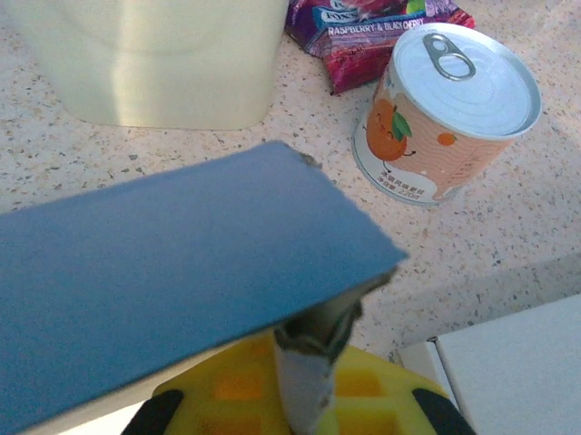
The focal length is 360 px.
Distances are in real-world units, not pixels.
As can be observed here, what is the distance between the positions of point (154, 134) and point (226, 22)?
80 mm

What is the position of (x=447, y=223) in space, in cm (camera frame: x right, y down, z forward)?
(8.9, 0.1, 20.3)

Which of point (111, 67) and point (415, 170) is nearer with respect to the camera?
point (111, 67)

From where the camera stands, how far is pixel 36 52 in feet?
0.52

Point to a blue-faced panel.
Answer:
[172, 263]

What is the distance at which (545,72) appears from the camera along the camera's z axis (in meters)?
0.29

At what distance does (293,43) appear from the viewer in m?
0.25

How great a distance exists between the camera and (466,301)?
0.599 ft

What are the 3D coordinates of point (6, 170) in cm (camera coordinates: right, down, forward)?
(-14.1, -2.5, 17.4)

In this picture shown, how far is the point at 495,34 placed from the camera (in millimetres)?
302

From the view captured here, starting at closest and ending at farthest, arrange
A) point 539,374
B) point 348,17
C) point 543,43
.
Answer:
1. point 539,374
2. point 348,17
3. point 543,43

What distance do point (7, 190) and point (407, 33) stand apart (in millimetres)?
209

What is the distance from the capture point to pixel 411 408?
5.8 cm

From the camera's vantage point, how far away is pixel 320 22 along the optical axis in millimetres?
225

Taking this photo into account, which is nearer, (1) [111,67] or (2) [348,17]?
(1) [111,67]

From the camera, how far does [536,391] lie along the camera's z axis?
0.14 metres

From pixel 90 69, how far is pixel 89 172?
0.165ft

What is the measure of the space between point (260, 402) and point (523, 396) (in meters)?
0.12
